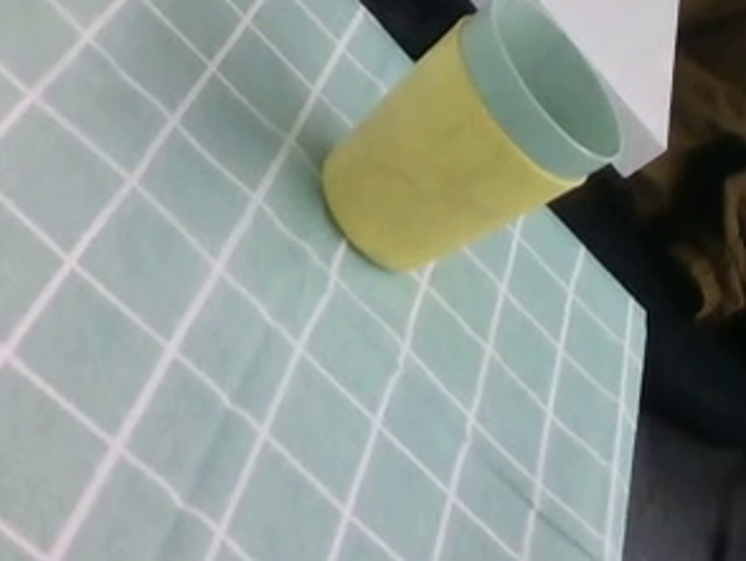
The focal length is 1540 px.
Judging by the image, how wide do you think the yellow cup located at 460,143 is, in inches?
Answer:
2.7 in
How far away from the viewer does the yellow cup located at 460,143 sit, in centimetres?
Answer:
55.1 cm
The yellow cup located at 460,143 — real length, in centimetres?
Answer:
11.7 cm
